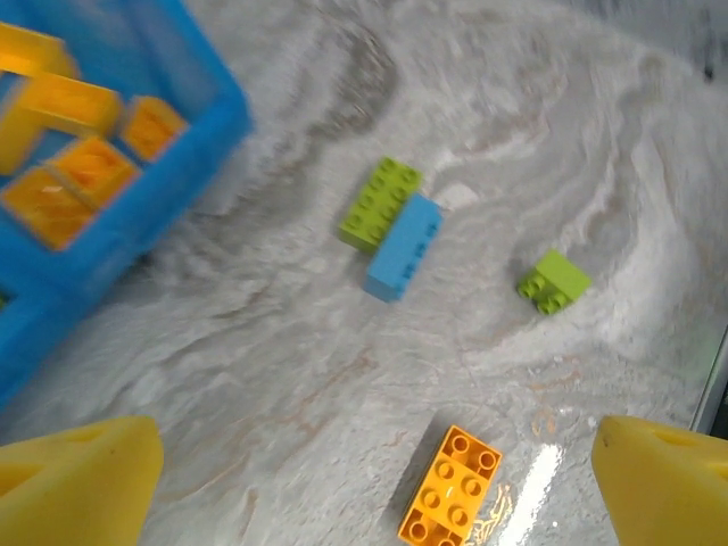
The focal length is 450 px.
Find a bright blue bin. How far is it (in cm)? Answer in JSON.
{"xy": [132, 46], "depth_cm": 27.3}
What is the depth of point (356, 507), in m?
0.246
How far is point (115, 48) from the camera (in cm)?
28.8
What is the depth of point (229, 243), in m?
0.297
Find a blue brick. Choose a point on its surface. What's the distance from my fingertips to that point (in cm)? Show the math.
Where the fingertips would meet: at (375, 441), depth ≈ 9.3 cm
Blue brick: at (393, 267), depth ≈ 26.4 cm
Ahead = object depth - fingertip depth = 26.4 - 9.3 = 17.1 cm
Right of the fingertips ≈ 1.3 cm
Down from the fingertips ≈ -3.8 cm
Straight-line distance = √(ahead² + right² + down²) = √(17.1² + 1.3² + (-3.8)²) = 17.6 cm
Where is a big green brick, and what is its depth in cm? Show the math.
Pixel: (378, 205)
Edges: (352, 244), (405, 165)
Apparent size = √((405 - 352)² + (244 - 165)²) = 95 px
True size ≈ 6.6 cm
Depth = focal length × true size / apparent size = 450 × 6.6 / 95 = 31.3 cm
